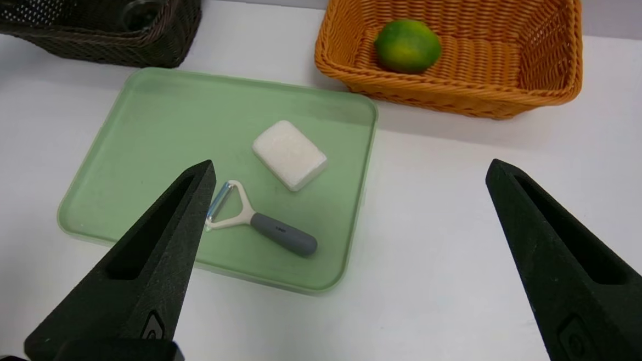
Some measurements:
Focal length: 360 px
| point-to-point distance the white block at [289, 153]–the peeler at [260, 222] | 92 millimetres |
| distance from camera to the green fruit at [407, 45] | 441 millimetres |
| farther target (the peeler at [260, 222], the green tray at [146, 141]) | the green tray |
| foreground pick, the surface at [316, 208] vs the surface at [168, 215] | the surface at [168, 215] |
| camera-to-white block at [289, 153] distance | 443 millimetres |
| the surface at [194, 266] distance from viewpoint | 416 millimetres |
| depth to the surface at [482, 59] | 497 millimetres |
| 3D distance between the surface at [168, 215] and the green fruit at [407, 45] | 417 millimetres |
